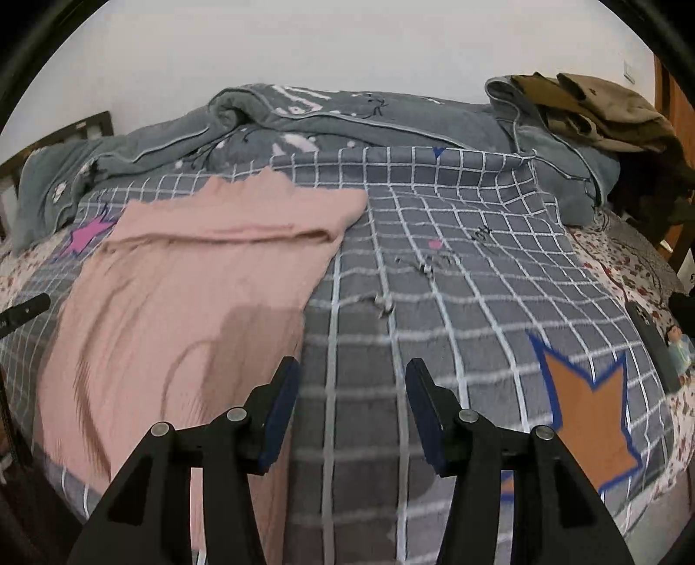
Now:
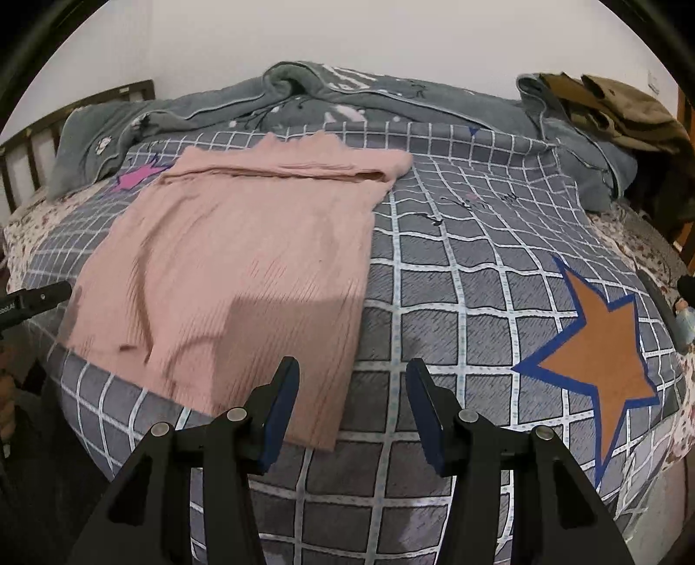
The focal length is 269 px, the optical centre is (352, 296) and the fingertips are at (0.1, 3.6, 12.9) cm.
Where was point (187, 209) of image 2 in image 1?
[125, 294]
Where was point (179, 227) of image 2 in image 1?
[117, 320]
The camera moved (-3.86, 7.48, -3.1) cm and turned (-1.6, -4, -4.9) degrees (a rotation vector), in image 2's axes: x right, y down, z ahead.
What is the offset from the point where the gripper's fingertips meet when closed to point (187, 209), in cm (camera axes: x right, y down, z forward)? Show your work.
In image 1: (125, 294)
Lens distortion: too large to triangulate
Estimated depth ≈ 22.6 cm
Right of the camera ≈ -16.8 cm
Down from the camera ≈ -8.9 cm
From the fingertips = (right, down, depth) − fingertips = (-16.8, -8.9, 22.6) − (0.1, 3.6, 12.9) = (-16.9, -12.5, 9.7) cm
Between the fingers? no
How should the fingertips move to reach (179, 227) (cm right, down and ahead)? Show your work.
In image 1: (117, 320)
Lens distortion: too large to triangulate
Estimated depth ≈ 20.3 cm
Right of the camera ≈ -15.8 cm
Down from the camera ≈ -6.3 cm
From the fingertips = (right, down, depth) − fingertips = (-15.8, -6.3, 20.3) − (0.1, 3.6, 12.9) = (-15.9, -9.9, 7.4) cm
Between the fingers? no
